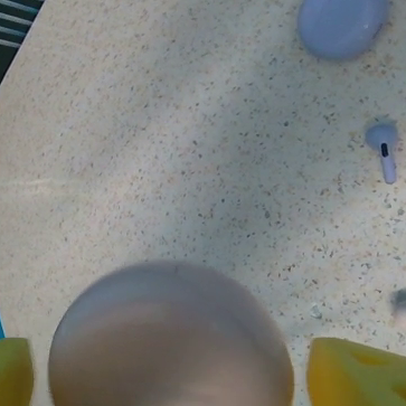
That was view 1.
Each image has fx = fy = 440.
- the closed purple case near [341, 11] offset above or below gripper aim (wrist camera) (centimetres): up by 6
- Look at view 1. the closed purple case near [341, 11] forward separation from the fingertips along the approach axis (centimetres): 19
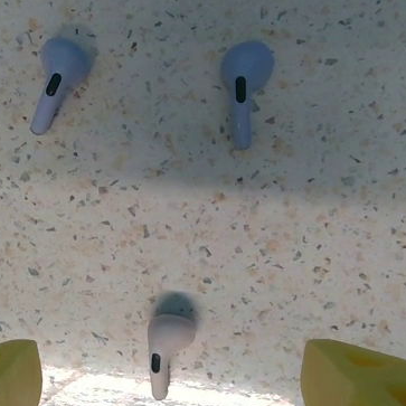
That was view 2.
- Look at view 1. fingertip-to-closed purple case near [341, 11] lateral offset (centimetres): right by 10
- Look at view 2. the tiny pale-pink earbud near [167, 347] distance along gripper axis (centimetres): 4
